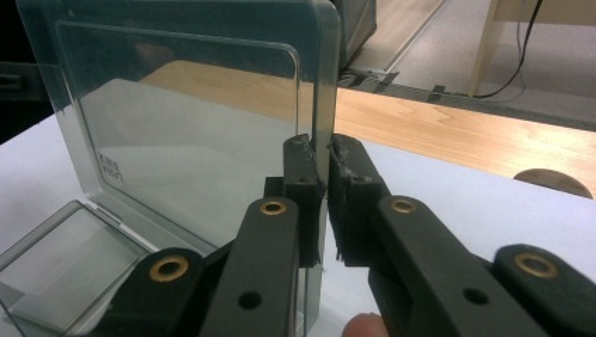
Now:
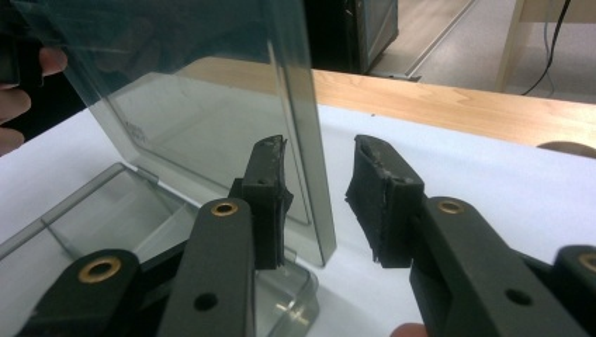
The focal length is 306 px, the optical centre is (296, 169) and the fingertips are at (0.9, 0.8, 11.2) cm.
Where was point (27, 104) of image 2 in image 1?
out of view
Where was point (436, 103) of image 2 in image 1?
[416, 122]
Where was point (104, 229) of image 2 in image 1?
[60, 281]
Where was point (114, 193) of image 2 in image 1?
[71, 236]
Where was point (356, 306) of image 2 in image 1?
out of view
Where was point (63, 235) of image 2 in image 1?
[15, 287]
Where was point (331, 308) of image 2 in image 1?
out of view
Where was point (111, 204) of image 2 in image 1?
[68, 250]
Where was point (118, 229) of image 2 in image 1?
[74, 281]
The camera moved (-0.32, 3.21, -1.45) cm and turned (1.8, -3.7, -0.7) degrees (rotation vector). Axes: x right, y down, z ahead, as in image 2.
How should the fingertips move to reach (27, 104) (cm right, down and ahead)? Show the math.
Match in image 1: out of view, so can't triangulate
Depth by eye ≈ 22.3 cm
Right of the camera ≈ -19.8 cm
Down from the camera ≈ -4.8 cm
From the fingertips = (right, down, depth) - fingertips = (-19.8, -4.8, 22.3) - (0.9, 0.8, 11.2) = (-20.7, -5.6, 11.1) cm
Would the fingertips close on that exact spot? no
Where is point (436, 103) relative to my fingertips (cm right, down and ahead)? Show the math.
Match in image 1: (416, 122)
Lens distortion: small
Without the rotation = (416, 122) rotated by (-1.8, 3.7, 0.7) degrees = (439, 132)
Disparity in y = 132 - 103 = 29 px
Pixels from centre = 132 - 169 = -37 px
Depth = (focal length * move down - pixels from centre * move ahead) / disparity = (306 * 3.21 - (-37) * (-1.45)) / 29 = (982.26 - 53.65) / 29 = 928.61 / 29 = 32.0 cm
Right of the camera = (x - centre x) * depth / focal length = (436 - 296) * 32.0 / 306 = 14.6 cm
Down from the camera = (y - centre y) * depth / focal length = (103 - 169) * 32.0 / 306 = -6.9 cm
From the fingertips = (right, down, depth) - fingertips = (14.6, -6.9, 32.0) - (0.9, 0.8, 11.2) = (13.7, -7.7, 20.8) cm
Would the fingertips close on that exact spot? no
